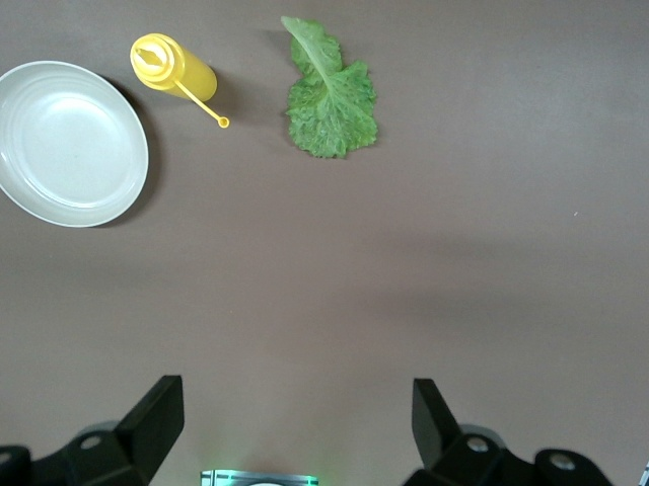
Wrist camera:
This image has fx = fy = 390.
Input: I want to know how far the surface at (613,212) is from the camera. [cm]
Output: 54.5 centimetres
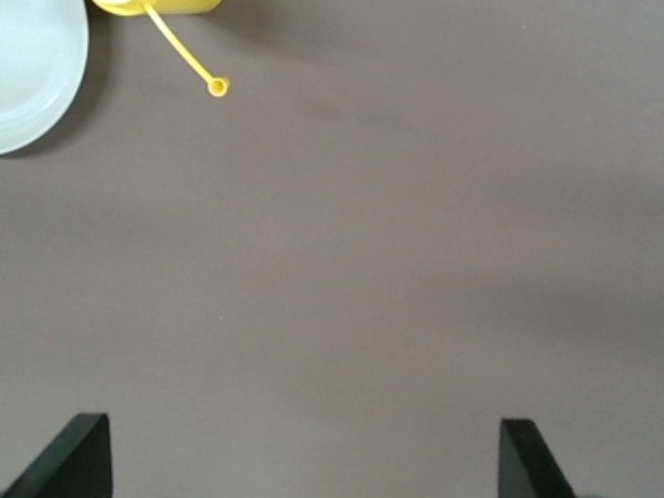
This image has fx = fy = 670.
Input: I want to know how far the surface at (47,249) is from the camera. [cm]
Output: 55.0 centimetres
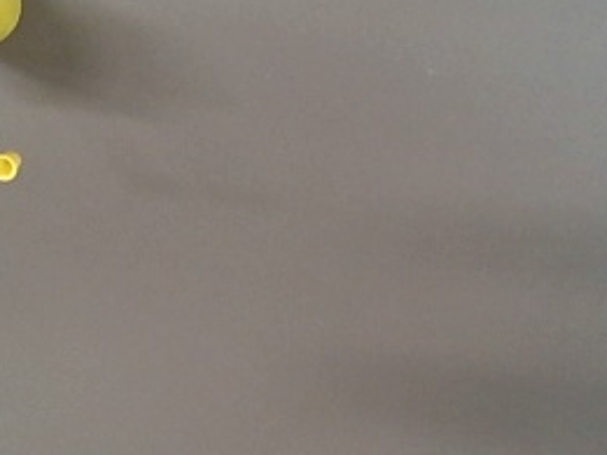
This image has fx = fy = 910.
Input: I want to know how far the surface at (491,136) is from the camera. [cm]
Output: 47.7 centimetres
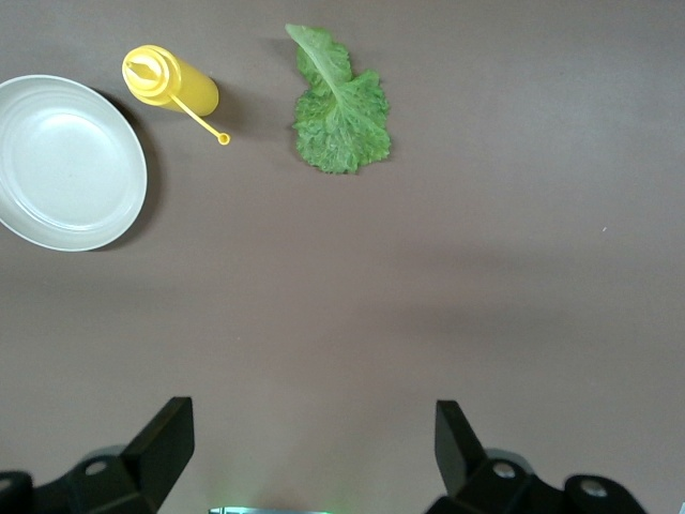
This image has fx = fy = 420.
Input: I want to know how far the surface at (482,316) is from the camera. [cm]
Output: 56.6 centimetres
